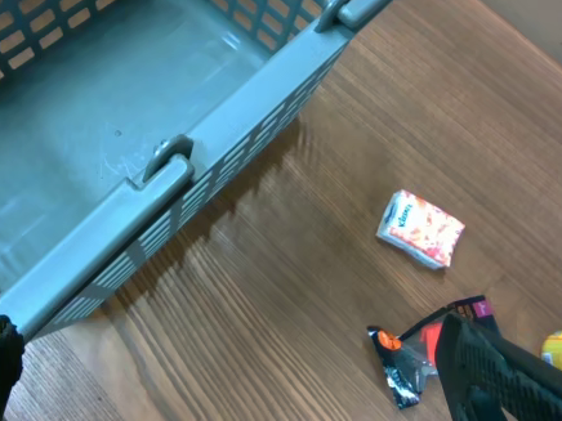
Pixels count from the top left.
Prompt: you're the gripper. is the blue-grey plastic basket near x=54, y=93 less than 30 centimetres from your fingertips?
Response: no

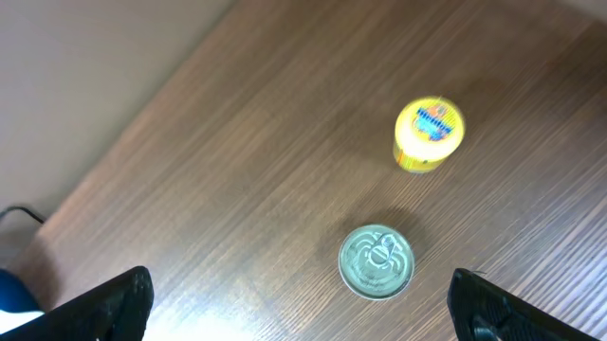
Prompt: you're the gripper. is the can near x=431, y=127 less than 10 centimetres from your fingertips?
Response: no

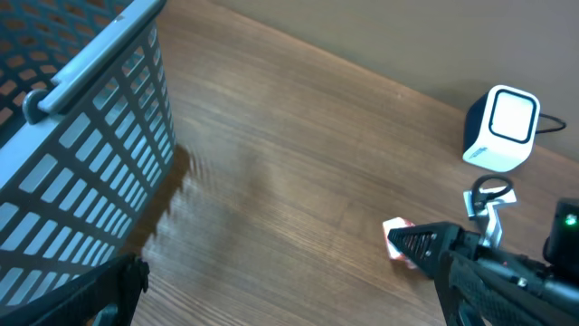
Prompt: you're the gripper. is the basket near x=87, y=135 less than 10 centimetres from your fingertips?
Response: no

